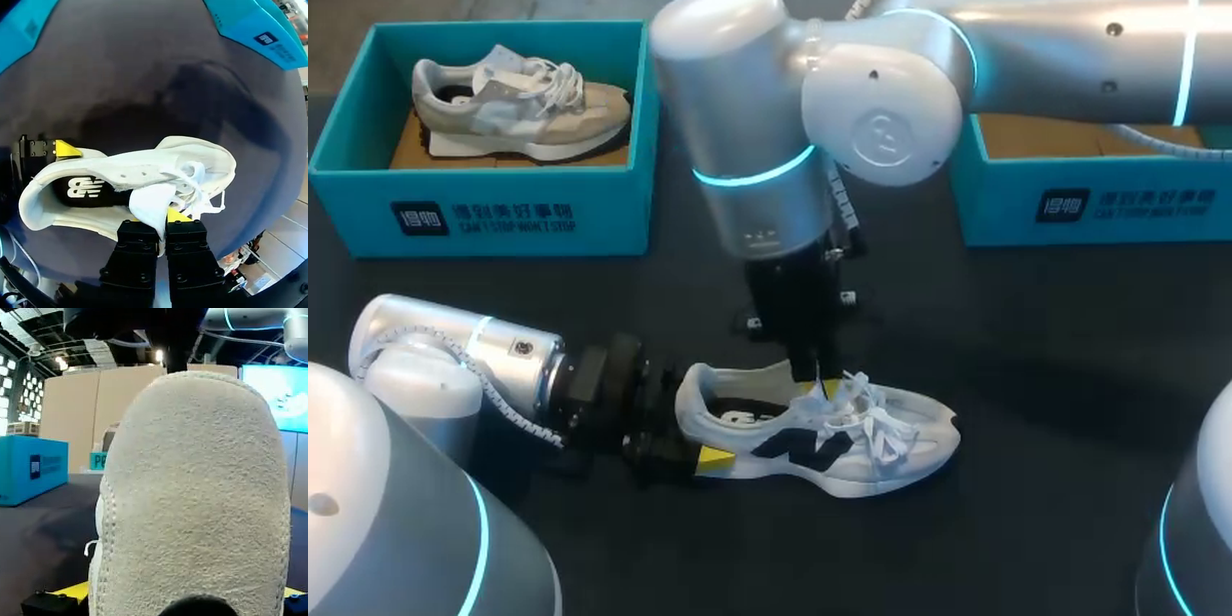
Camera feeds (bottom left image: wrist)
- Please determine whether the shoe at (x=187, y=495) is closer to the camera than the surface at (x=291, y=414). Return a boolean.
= True
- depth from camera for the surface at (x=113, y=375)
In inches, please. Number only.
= 96.4
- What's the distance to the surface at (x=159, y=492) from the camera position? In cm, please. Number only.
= 5.6
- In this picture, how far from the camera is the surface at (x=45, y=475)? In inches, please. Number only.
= 20.9
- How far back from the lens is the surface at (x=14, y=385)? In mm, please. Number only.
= 5411
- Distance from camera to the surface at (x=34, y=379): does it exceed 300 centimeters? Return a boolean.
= True
